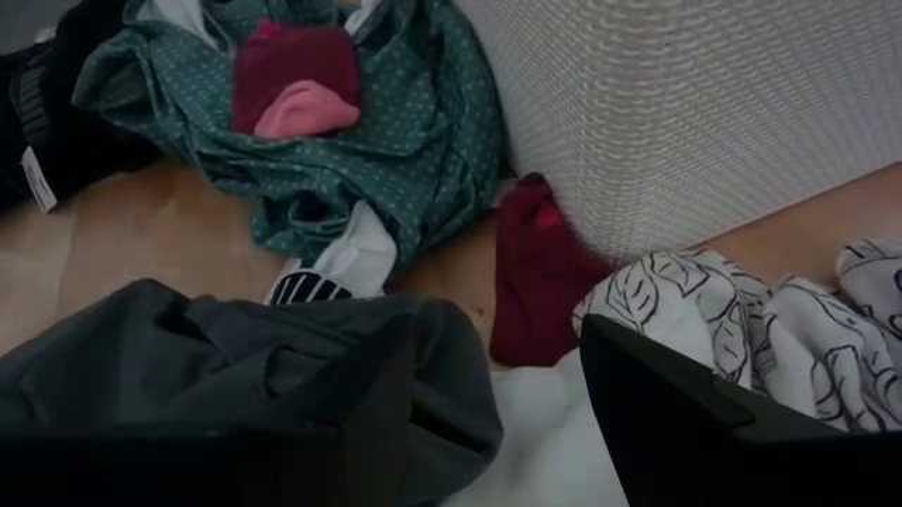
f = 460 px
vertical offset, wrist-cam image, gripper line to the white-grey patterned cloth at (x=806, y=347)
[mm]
44 millimetres down

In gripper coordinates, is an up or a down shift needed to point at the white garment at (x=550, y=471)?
down

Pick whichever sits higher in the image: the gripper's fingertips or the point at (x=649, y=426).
the gripper's fingertips

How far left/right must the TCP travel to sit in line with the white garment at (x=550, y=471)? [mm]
28 millimetres to the right

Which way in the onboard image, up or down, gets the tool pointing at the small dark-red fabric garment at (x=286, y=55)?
up

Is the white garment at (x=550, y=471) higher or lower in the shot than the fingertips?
lower

